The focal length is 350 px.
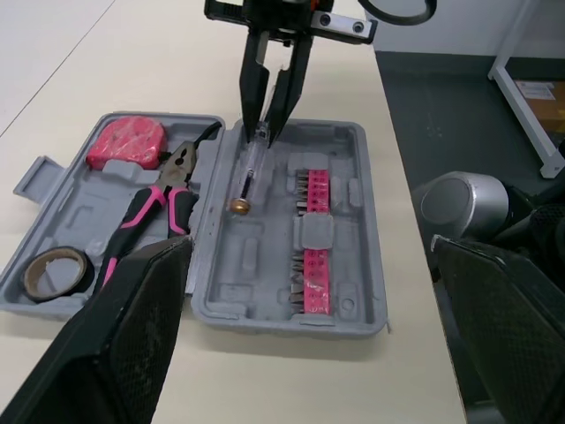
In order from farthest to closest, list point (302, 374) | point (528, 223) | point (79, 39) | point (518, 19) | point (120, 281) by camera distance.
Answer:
point (518, 19), point (79, 39), point (528, 223), point (302, 374), point (120, 281)

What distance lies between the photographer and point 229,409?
192 millimetres

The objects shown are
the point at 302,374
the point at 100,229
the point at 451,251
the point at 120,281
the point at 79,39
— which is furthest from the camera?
the point at 79,39

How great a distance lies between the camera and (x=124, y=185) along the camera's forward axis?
0.925 feet

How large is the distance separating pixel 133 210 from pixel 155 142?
0.074m

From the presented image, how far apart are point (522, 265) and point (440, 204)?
1.151 feet

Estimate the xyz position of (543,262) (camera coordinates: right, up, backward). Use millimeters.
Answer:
(210, -37, -276)

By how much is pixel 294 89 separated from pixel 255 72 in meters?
0.027

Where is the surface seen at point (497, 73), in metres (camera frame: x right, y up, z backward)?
(0.952, 0.634, -1.507)

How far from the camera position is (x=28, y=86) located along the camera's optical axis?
15.68 inches

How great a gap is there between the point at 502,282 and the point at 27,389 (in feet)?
0.286

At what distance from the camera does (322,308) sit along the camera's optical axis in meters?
0.210

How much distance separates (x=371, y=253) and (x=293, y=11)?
0.517 ft

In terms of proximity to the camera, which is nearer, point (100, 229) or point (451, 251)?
point (451, 251)

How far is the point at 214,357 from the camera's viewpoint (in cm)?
21.0

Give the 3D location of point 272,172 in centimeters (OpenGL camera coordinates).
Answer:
(-0.8, 3.5, -28.1)

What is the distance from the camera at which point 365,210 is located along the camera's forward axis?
0.826ft

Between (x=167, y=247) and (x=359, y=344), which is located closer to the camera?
(x=167, y=247)

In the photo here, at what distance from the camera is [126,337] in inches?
2.37

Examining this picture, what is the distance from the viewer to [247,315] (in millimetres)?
209

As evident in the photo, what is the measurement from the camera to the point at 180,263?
0.091 metres

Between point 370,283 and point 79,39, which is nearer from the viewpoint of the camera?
point 370,283

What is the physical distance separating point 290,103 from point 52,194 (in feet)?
0.627
